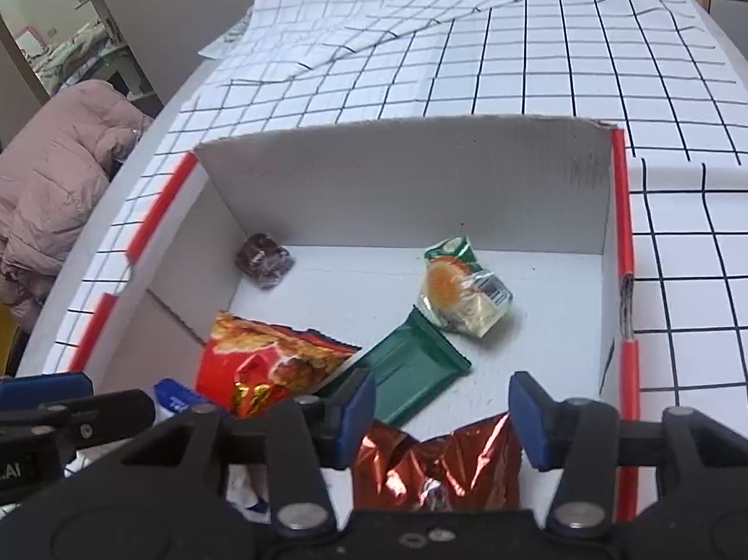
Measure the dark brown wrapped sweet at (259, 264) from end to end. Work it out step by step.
True size: about 3.4 cm
Edges: (248, 279), (277, 243)
Size in the image = sqrt((277 - 248)^2 + (279 - 243)^2) = 46 px
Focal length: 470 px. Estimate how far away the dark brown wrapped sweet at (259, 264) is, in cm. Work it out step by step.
Distance from the camera = focal length * true size / size in the image = 470 * 3.4 / 46 = 34.7 cm
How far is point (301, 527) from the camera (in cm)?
5.3
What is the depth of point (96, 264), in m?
0.41
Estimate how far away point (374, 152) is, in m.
0.27
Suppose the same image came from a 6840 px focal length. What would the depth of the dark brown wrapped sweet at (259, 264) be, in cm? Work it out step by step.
Distance from the camera = focal length * true size / size in the image = 6840 * 3.4 / 46 = 505.6 cm
